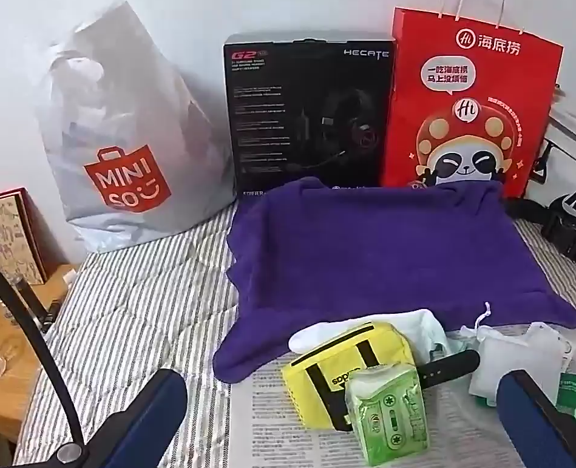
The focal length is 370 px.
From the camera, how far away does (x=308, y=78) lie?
435 mm

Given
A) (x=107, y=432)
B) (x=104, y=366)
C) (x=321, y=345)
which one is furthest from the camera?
(x=104, y=366)

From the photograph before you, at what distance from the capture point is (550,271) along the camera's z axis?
408 millimetres

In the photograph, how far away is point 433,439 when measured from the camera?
265 millimetres

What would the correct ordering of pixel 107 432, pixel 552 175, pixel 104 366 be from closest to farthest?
pixel 107 432 < pixel 104 366 < pixel 552 175

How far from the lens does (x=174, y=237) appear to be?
50.8 centimetres

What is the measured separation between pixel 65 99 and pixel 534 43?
1.814 ft

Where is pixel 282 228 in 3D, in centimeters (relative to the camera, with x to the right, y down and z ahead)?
(-0.7, -0.7, 47.9)

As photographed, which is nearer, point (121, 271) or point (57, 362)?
point (57, 362)

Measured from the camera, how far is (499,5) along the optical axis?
421 mm

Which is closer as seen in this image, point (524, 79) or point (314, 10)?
point (524, 79)

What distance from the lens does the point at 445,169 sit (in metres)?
0.48

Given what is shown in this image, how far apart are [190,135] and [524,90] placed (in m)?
0.44

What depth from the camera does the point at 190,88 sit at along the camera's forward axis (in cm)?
52.9

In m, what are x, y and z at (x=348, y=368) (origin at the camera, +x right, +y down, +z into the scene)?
(0.049, 0.112, 0.294)

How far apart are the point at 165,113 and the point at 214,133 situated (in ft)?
0.39

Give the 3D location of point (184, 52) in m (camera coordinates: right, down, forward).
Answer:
(-0.161, -0.270, 0.496)

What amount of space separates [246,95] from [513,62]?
348mm

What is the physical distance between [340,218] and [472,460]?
342mm

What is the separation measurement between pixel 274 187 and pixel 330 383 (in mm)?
314

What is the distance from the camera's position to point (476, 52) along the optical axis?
387mm

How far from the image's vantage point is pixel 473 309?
1.113 ft

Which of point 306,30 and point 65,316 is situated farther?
point 306,30
